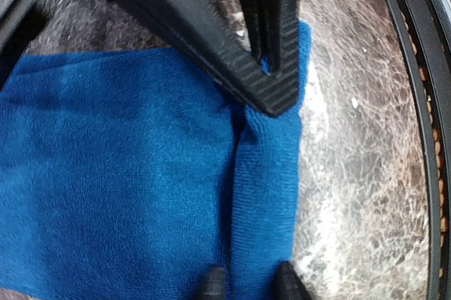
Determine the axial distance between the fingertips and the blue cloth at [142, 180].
Approximately 1.1in.

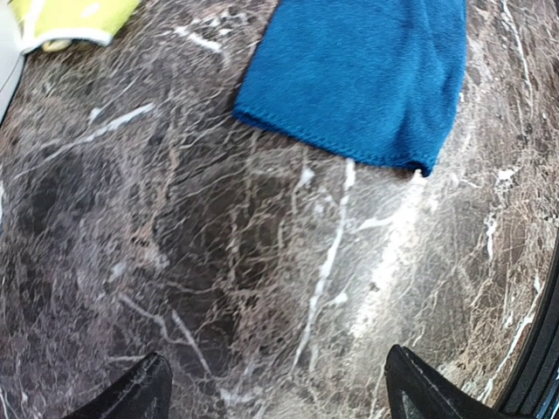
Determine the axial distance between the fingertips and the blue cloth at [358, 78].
Approximately 4.8in.

